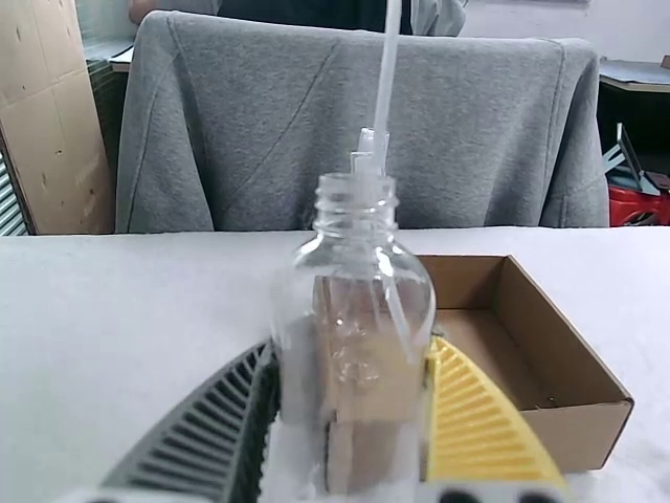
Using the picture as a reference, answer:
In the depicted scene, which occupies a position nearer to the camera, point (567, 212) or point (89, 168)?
point (567, 212)

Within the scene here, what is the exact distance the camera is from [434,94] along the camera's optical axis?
434 mm

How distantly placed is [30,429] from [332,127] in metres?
0.317

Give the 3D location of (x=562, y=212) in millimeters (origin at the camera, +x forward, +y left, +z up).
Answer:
(531, -253, 46)

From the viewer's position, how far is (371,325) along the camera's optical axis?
0.342 ft

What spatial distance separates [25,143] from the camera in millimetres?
777

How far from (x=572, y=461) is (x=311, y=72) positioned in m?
0.339

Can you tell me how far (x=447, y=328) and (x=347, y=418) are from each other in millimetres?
267

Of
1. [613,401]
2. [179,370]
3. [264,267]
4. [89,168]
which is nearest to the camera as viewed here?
[613,401]

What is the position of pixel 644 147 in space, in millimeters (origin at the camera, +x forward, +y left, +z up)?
(1565, -1017, 349)

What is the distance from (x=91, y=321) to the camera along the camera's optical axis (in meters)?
0.355

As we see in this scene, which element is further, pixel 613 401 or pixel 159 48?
pixel 159 48

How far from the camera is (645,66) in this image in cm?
166.2

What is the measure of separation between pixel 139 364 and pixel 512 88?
0.400 meters

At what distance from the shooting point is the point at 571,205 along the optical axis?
52.6 cm

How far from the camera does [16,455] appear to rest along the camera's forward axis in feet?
0.841

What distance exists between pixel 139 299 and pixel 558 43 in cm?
44.3

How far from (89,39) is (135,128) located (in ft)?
2.888

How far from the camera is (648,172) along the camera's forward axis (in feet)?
4.046

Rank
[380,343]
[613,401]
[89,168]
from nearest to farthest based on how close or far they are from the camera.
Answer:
1. [380,343]
2. [613,401]
3. [89,168]

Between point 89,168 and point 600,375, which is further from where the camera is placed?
point 89,168

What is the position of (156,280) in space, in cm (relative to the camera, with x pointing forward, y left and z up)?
(40.5, 15.5, -2.3)

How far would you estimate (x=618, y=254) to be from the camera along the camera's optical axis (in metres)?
0.485
